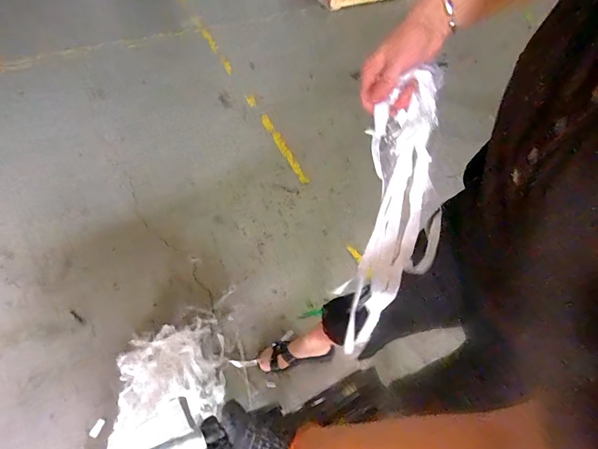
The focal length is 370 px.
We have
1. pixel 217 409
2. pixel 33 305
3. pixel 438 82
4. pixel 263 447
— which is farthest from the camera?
pixel 33 305

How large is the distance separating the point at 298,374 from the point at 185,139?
3.839ft

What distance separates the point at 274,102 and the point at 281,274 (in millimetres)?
1073

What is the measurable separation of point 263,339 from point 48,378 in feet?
2.126

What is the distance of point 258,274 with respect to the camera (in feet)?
4.375

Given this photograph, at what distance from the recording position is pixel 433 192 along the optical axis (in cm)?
46.5

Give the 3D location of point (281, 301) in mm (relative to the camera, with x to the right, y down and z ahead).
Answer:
(-60, 267, 1287)

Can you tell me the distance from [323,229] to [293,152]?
0.459 m

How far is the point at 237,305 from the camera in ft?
4.125

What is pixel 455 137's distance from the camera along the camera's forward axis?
44.2 cm

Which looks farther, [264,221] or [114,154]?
[114,154]

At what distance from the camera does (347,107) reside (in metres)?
1.894

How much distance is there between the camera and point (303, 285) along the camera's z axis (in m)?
1.329

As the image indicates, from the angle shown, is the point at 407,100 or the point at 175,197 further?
the point at 175,197

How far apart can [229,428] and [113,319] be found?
104.9 cm

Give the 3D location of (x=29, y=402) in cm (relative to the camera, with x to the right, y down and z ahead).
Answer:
(-78.0, 51.6, 107.0)

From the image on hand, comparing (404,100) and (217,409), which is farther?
(217,409)

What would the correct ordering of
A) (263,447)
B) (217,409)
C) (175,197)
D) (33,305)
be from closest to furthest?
1. (263,447)
2. (217,409)
3. (33,305)
4. (175,197)

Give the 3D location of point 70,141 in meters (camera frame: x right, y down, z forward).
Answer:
(-1.067, -0.390, 1.729)

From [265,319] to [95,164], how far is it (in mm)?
1118

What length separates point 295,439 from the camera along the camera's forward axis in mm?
376

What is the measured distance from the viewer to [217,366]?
108.5cm

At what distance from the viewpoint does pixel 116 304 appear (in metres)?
1.308
